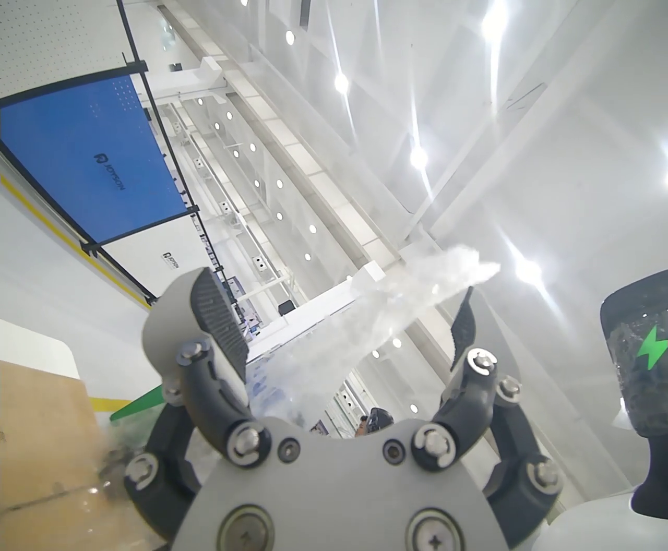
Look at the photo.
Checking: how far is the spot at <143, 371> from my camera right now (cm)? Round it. Around 230 cm.
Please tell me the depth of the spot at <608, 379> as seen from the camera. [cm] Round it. Estimated at 327 cm.
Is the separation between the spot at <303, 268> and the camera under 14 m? yes
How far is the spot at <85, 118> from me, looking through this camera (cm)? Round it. The camera is 154 cm from the spot at <85, 118>.
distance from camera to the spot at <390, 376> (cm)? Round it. It's roughly 656 cm from the lens.
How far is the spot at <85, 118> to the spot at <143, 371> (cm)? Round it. About 213 cm.
